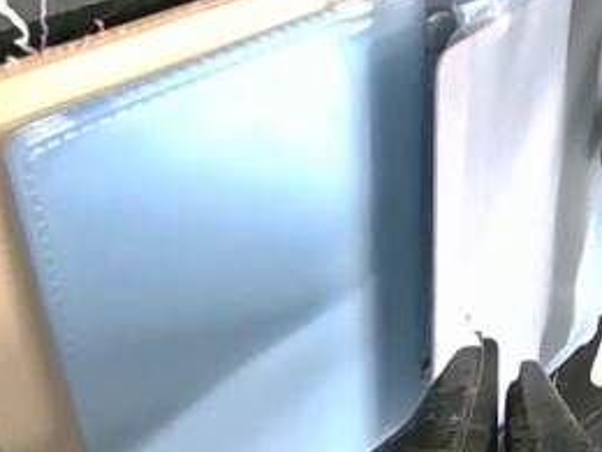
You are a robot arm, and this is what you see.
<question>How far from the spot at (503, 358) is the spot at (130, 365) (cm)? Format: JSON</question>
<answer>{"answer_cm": 8.1}</answer>
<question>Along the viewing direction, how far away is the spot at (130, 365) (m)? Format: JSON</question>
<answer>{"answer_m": 0.144}</answer>
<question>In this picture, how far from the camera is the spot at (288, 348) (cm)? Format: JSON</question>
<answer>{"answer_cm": 16.2}</answer>
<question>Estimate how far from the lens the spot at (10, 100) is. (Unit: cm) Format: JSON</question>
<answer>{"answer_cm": 11.8}</answer>
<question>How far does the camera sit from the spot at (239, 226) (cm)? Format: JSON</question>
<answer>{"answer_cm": 14.5}</answer>
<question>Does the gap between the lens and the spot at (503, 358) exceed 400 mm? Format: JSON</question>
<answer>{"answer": false}</answer>
